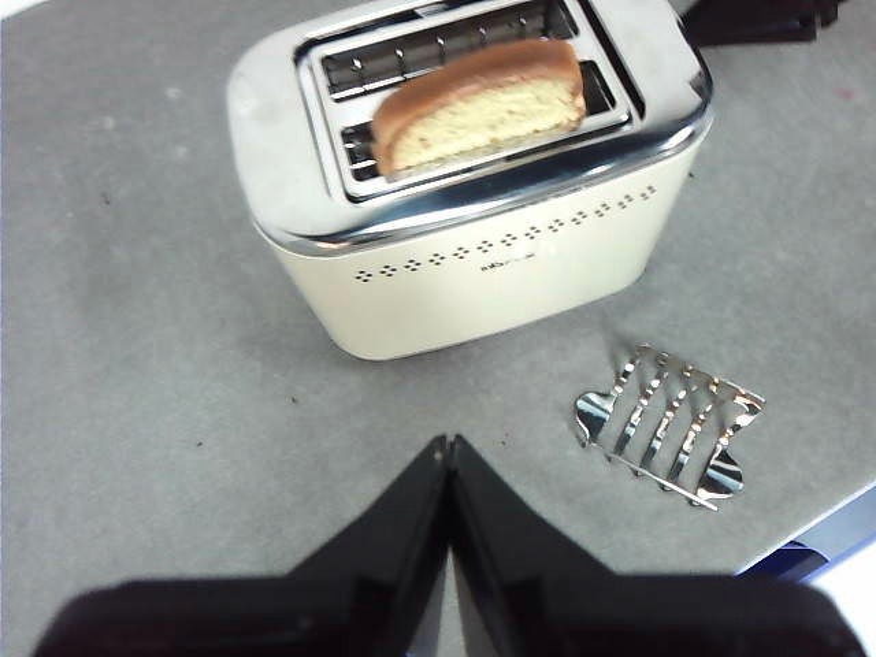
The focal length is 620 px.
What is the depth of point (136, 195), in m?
0.55
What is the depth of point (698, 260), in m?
0.48
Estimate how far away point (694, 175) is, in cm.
51.1
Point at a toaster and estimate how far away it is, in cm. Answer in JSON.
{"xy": [415, 260], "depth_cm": 32.2}
